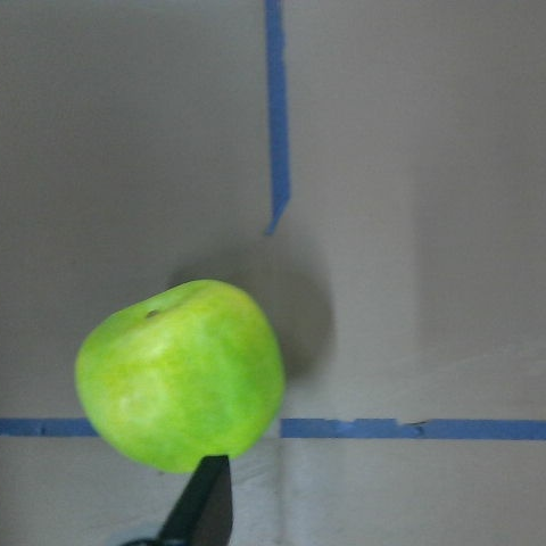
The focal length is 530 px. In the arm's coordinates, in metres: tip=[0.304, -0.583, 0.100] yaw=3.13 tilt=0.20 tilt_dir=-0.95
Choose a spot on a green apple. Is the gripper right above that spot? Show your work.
Green apple: at (181, 370)
Where the gripper would land: (398, 399)
Gap right in the picture: about -0.079 m
Gap up in the picture: about 0.024 m
Picture right, in the arm's axes = (cos(yaw), sin(yaw)) = (cos(3.13), sin(3.13)) = (-1.000, 0.012)
Picture up, in the arm's axes = (-sin(yaw), cos(yaw)) = (-0.012, -1.000)
Move = gap right * picture right + gap up * picture up = -0.079 * (-1.000, 0.012) + 0.024 * (-0.012, -1.000) = (0.079, -0.025) m
Goal = tip + move = (0.304, -0.583) + (0.079, -0.025) = (0.383, -0.608) m
Length of the move = sqrt(0.079^2 + (-0.025)^2) = 0.083 m
Lined up (within 0.02 m)? 0.083 >= 0.02, so no
